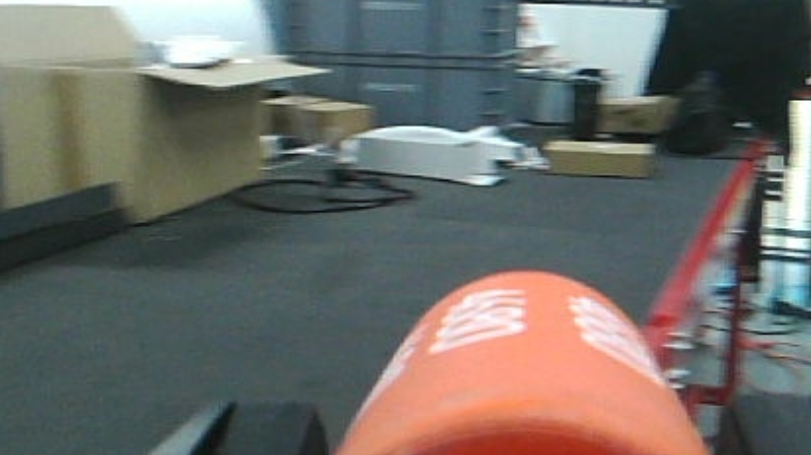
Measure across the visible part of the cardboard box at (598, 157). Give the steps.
Physical size ≈ 21.3 cm
Opposite edges: (547, 156), (652, 160)
Size in pixels = √((652 − 547)² + (160 − 156)²) = 105 px
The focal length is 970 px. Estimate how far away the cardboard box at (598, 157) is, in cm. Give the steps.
Distance from the camera = focal length × physical size / size in pixels = 970 × 21.3 / 105 = 196.8 cm
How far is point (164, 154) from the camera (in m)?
1.523
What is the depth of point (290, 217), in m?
1.611
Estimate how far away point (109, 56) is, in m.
1.730
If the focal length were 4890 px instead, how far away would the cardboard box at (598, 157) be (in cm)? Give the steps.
Distance from the camera = focal length × physical size / size in pixels = 4890 × 21.3 / 105 = 992.0 cm
